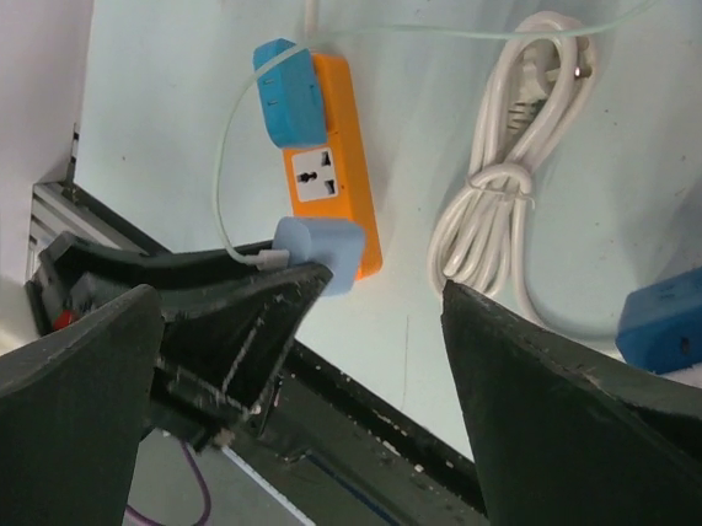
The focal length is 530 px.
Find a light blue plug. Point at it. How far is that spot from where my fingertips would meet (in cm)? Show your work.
Where the fingertips would meet: pixel (301, 294), depth ~ 14.9 cm
Light blue plug: pixel (319, 240), depth ~ 26.8 cm
Ahead = object depth - fingertip depth = 26.8 - 14.9 = 11.9 cm
Right of the fingertips ~ 0.9 cm
Down from the fingertips ~ -1.4 cm
Distance = sqrt(ahead**2 + right**2 + down**2) = sqrt(11.9**2 + 0.9**2 + (-1.4)**2) = 12.0 cm
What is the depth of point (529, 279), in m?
0.33
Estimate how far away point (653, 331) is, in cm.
21.5
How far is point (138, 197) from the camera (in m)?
0.54
